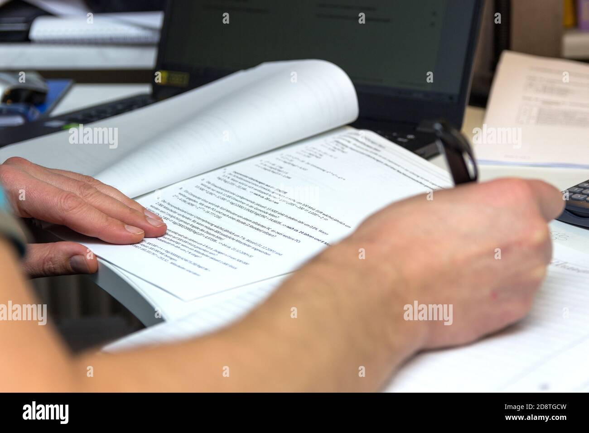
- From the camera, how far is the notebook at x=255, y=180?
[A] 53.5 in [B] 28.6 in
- [B]
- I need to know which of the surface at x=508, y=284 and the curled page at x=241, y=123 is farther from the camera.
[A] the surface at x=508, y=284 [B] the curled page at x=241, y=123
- [B]
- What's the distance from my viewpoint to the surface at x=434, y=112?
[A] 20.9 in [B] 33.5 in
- [B]
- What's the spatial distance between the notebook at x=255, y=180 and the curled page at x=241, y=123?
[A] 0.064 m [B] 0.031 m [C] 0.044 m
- [A]
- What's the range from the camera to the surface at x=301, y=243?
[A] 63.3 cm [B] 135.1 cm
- [A]
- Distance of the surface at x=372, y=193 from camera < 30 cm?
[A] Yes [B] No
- [B]
